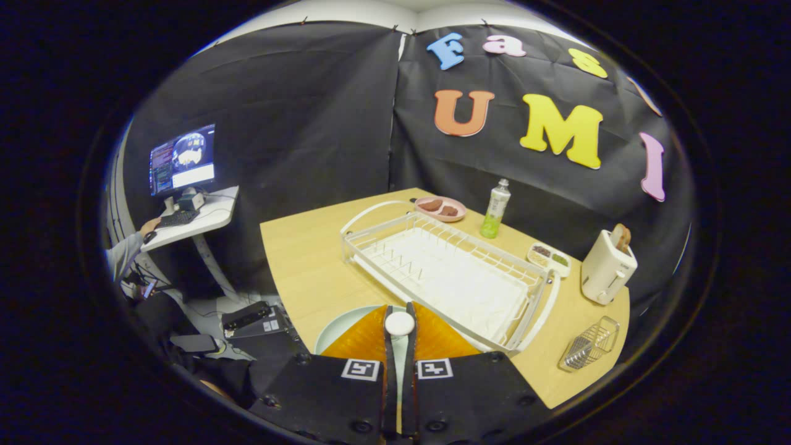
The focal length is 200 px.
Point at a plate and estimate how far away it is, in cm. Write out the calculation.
Position in the image: (448, 201)
Edges: (415, 202), (464, 214)
Size in pixels = sqrt((464 - 415)^2 + (214 - 202)^2) = 50 px
Actual size: about 20.1 cm
Distance = focal length * actual size / size in pixels = 200 * 20.1 / 50 = 80.4 cm
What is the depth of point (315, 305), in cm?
29.8
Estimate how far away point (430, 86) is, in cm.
79.0
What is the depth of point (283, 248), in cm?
43.1
